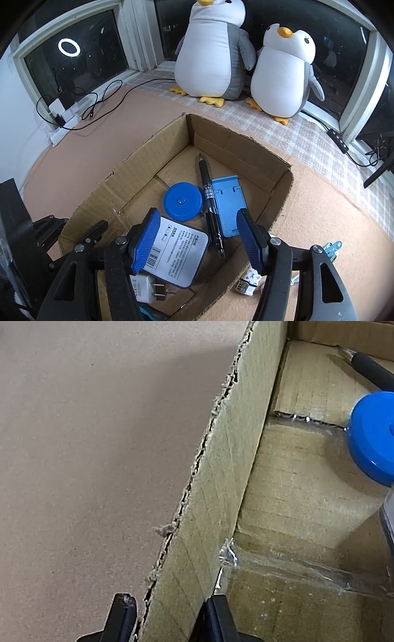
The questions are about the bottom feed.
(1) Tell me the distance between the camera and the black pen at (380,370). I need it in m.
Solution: 0.190 metres
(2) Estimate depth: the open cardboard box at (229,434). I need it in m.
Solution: 0.121 metres
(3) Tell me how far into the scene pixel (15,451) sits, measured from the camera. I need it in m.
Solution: 0.195 metres
